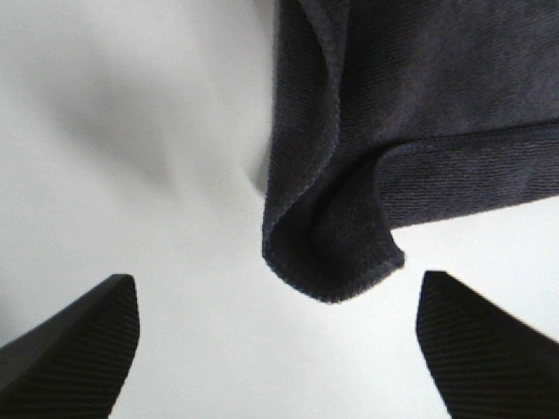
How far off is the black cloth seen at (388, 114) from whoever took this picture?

16.4 centimeters.

